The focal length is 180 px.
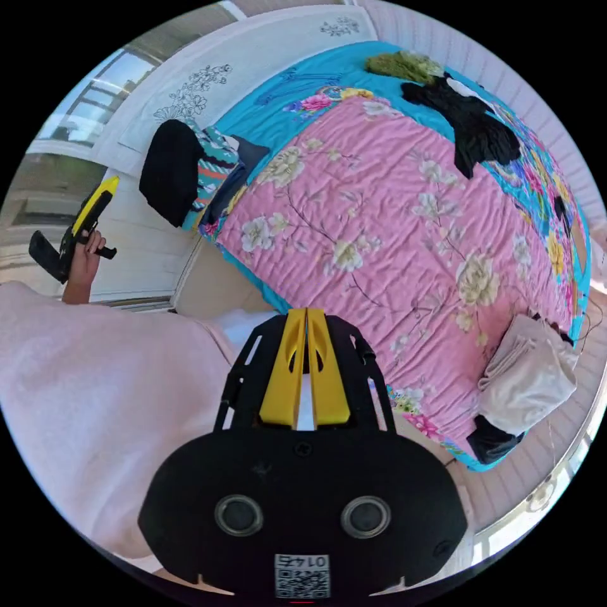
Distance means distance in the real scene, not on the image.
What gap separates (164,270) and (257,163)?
1.384m

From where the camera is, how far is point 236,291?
1.456m

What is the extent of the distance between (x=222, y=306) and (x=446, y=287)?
1.603 m

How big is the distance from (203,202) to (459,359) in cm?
112.3

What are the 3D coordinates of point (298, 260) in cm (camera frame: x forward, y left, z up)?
(60.8, 2.6, 17.0)

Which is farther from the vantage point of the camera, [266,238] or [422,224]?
[266,238]

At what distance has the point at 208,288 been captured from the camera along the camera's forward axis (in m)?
1.566

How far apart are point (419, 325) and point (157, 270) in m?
1.956

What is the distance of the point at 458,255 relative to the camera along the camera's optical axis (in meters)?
0.461

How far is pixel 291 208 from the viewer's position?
1.928 ft

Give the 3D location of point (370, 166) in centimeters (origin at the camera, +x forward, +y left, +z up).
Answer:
(49.7, -23.8, 51.9)

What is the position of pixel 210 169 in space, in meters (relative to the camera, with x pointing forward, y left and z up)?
(0.437, 0.322, 0.473)

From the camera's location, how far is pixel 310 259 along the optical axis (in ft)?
1.953

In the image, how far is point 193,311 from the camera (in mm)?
1663

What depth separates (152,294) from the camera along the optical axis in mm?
1396

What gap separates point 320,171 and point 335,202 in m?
0.161

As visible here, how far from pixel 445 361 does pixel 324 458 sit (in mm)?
688

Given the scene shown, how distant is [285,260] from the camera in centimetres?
62.1

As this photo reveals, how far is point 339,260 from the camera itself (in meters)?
0.568

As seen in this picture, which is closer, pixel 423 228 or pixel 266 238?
pixel 423 228
